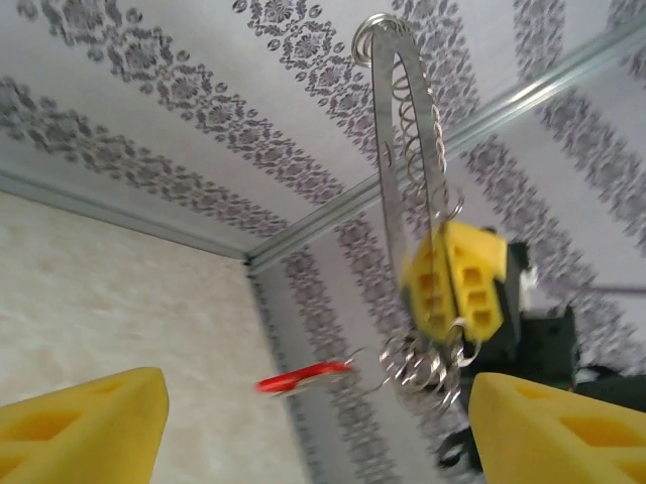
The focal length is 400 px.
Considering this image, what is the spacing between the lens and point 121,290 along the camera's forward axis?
0.491 metres

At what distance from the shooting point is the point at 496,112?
67.0 centimetres

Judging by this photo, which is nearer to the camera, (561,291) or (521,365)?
(521,365)

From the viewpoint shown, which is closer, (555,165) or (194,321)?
(194,321)

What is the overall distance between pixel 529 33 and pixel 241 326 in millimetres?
622

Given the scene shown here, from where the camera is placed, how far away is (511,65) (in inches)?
23.73

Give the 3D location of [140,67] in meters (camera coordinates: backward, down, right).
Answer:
(-0.405, -0.184, -0.180)

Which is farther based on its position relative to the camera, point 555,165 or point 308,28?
point 555,165

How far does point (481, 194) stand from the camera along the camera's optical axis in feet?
2.214

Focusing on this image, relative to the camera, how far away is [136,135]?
1.573ft

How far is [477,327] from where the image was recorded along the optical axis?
0.687 feet

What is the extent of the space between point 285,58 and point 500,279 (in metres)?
0.372

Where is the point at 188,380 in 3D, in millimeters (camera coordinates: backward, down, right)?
(-510, 174, -165)

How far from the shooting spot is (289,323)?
79.7 cm

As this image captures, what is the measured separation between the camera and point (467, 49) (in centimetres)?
54.7

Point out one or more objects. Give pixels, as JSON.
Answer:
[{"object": "red key", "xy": [304, 378]}]

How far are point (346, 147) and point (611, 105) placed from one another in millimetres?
415

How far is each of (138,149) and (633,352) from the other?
0.709 metres
